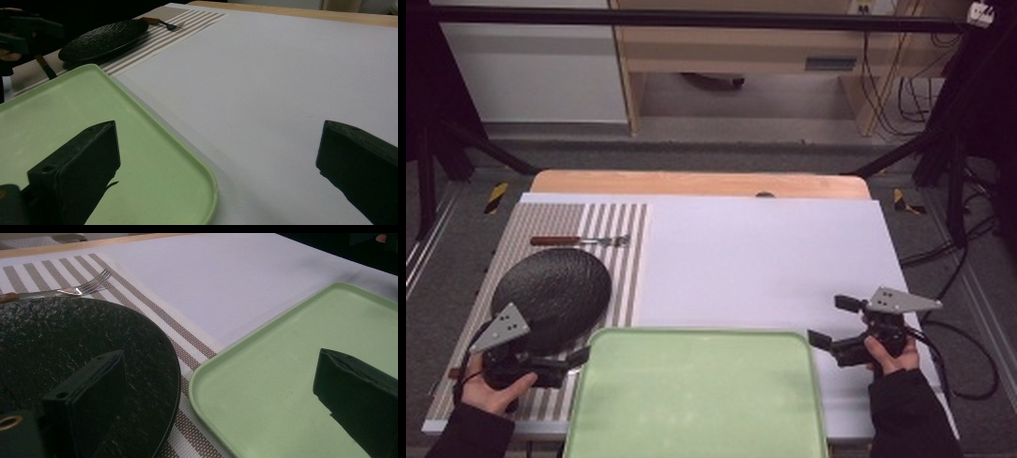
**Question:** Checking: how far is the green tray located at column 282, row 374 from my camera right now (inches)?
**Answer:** approx. 7.8 inches

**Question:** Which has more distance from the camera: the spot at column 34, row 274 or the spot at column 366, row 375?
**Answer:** the spot at column 34, row 274

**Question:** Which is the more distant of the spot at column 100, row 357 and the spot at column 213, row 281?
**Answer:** the spot at column 213, row 281

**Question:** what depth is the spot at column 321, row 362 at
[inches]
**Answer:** approx. 3.3 inches

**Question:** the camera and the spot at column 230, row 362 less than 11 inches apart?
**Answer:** yes

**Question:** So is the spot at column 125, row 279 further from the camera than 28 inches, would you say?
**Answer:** no

